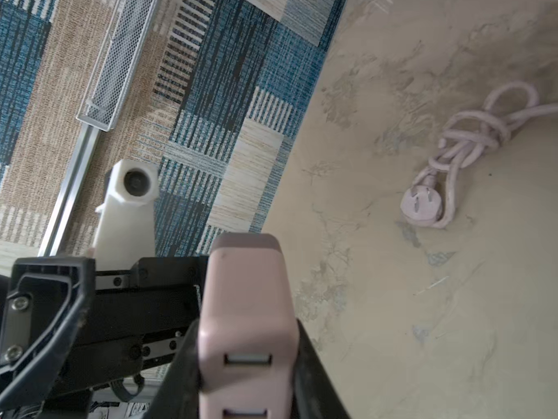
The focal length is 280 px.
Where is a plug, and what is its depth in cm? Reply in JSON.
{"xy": [422, 203], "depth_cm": 27.6}
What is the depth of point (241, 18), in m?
0.595
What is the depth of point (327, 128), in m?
0.506
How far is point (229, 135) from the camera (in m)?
0.633
